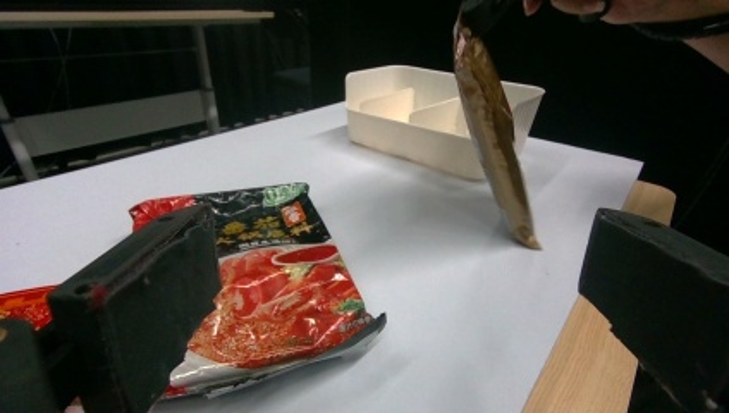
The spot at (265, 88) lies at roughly 259 cm from the camera.
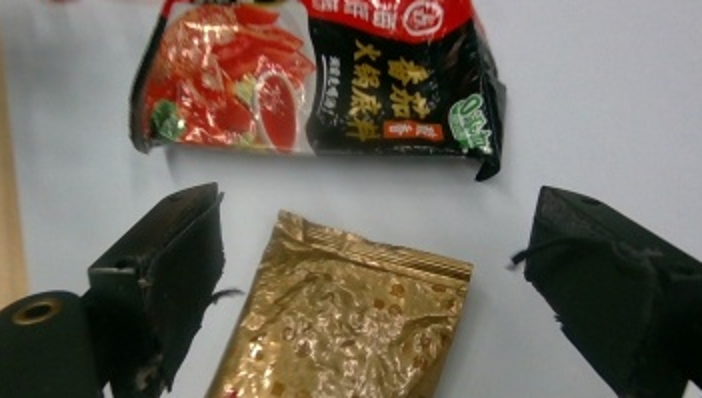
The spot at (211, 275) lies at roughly 9 cm from the camera.
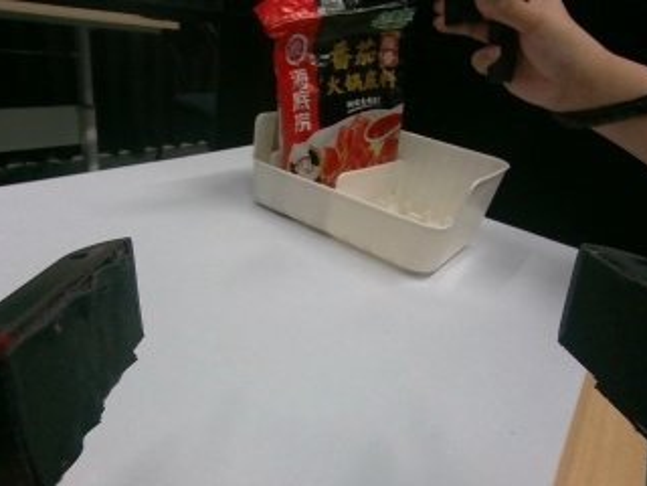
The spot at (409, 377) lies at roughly 28 cm from the camera.
